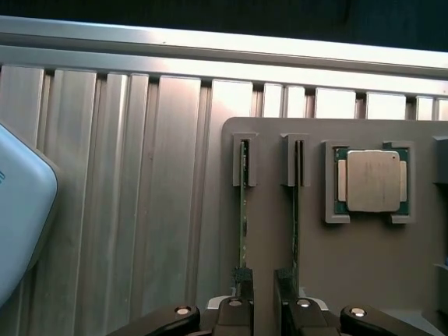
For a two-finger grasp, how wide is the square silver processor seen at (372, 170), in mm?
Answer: 38mm
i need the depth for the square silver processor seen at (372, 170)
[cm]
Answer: Approximately 21.3cm.
